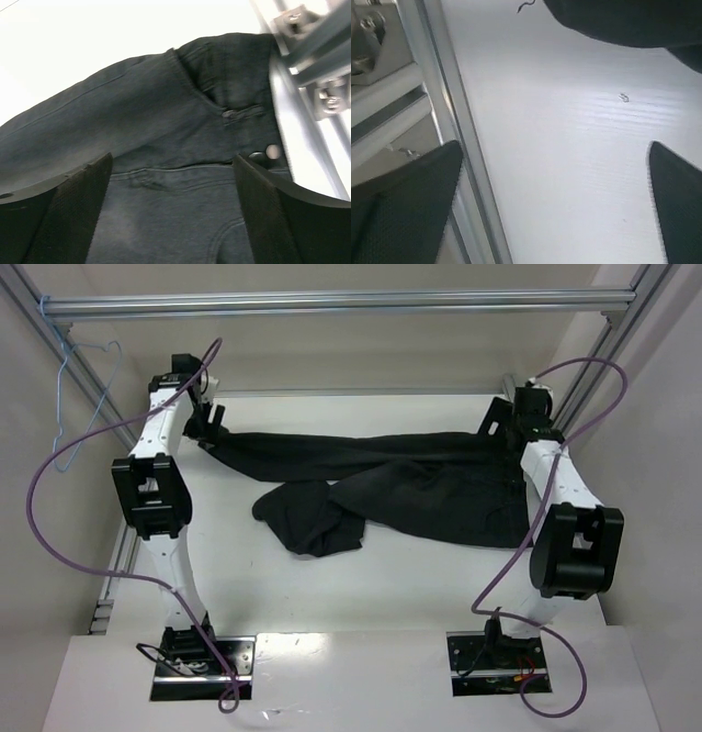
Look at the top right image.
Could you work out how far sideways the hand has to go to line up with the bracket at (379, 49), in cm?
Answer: 11 cm to the left
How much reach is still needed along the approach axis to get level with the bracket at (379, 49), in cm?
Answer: 8 cm
